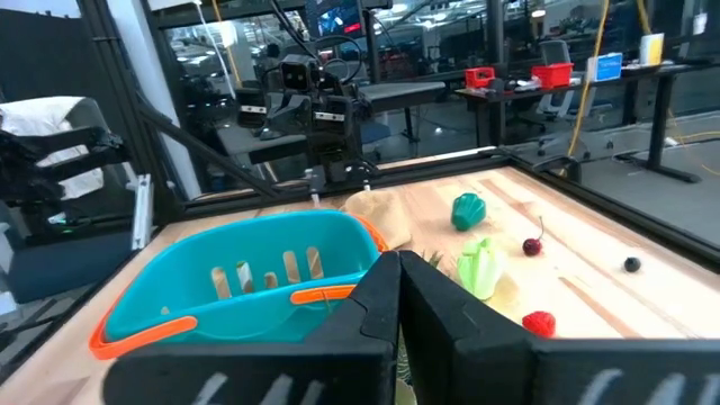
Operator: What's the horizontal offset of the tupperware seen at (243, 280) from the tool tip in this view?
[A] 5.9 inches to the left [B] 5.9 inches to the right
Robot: A
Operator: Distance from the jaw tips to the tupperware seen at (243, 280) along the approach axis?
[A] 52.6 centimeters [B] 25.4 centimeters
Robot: B
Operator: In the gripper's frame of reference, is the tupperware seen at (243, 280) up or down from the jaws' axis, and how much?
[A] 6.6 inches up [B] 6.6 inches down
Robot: B
